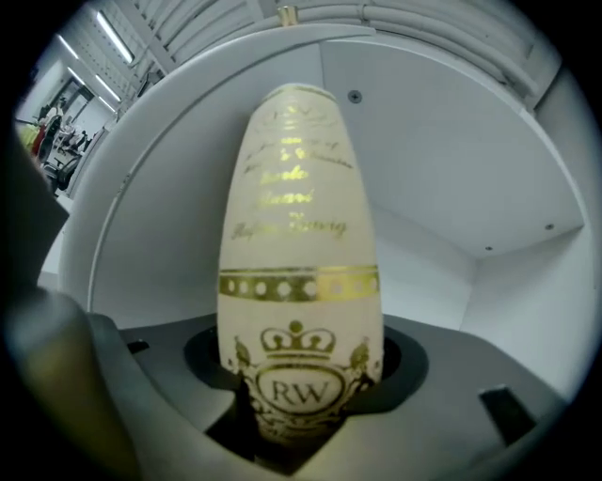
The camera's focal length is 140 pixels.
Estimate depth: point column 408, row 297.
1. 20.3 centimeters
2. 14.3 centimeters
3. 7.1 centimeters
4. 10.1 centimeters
1
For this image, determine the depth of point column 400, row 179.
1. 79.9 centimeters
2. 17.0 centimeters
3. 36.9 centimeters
2
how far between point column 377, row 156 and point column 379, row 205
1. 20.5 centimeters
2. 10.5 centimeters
2
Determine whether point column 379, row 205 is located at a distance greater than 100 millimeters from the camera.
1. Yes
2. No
1
